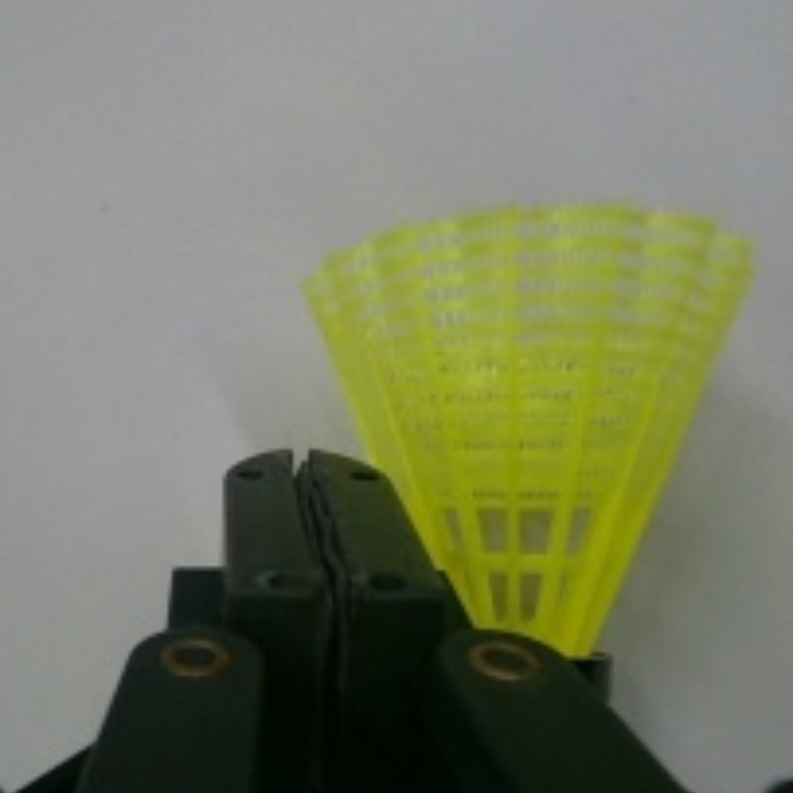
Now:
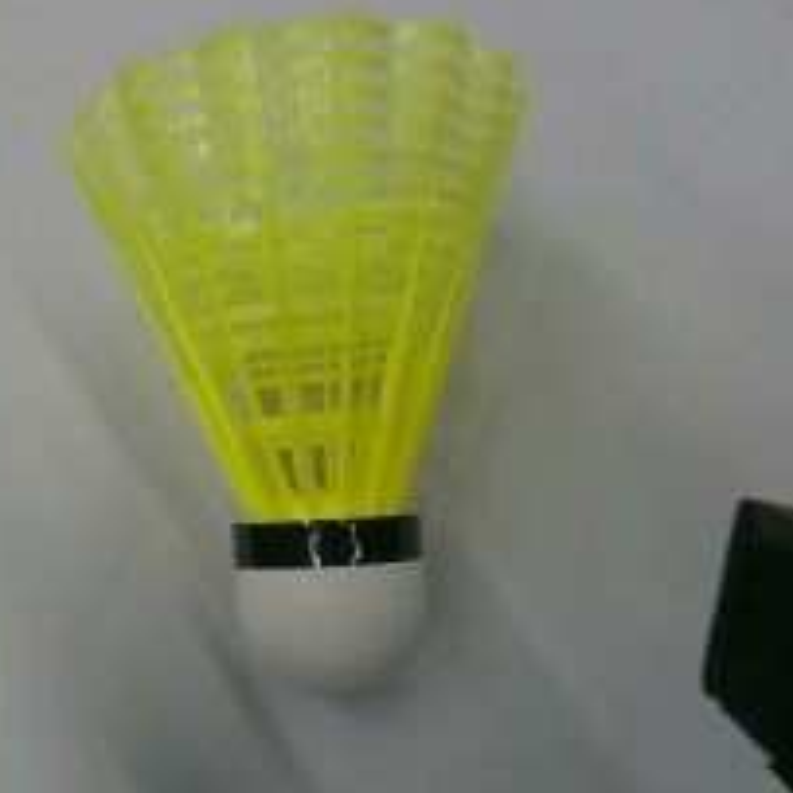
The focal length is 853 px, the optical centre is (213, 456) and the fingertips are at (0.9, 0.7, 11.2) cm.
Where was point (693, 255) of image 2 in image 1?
out of view
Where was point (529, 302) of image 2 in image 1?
[721, 452]
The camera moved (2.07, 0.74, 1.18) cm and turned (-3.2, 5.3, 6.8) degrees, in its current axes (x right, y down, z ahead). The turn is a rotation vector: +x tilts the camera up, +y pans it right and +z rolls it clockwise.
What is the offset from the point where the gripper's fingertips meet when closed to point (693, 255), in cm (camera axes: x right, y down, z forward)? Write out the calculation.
In image 1: out of view, so can't triangulate
Depth ≈ 14.4 cm
Right of the camera = (x − centre x) × depth ÷ focal length = (693 − 213) × 14.4 ÷ 853 = 8.1 cm
Down from the camera = (y − centre y) × depth ÷ focal length = (255 − 456) × 14.4 ÷ 853 = -3.4 cm
From the fingertips = (right, down, depth) − fingertips = (8.1, -3.4, 14.4) − (0.9, 0.7, 11.2) = (7.2, -4.1, 3.2) cm
If I closed now, would that point be between the fingertips? no
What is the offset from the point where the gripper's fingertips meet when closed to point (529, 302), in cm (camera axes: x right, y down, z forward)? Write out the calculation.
In image 1: (721, 452)
Lens distortion: small
Corrected for the turn = (721, 452) rotated by (3.2, -5.3, -6.8) degrees = (615, 353)
Parallax in x = 615 − 529 = 86 px
Pixels from centre = 615 − 213 = 402 px
Depth = (focal length × move right − pixels from centre × move ahead) ÷ parallax = (853 × 2.07 − 402 × 1.18) ÷ 86 = (1765.71 − 474.36) ÷ 86 = 1291.35 ÷ 86 = 15.0 cm
Right of the camera = (x − centre x) × depth ÷ focal length = (529 − 213) × 15.0 ÷ 853 = 5.6 cm
Down from the camera = (y − centre y) × depth ÷ focal length = (302 − 456) × 15.0 ÷ 853 = -2.7 cm
From the fingertips = (right, down, depth) − fingertips = (5.6, -2.7, 15.0) − (0.9, 0.7, 11.2) = (4.7, -3.4, 3.8) cm
If I closed now, would that point be between the fingertips? no
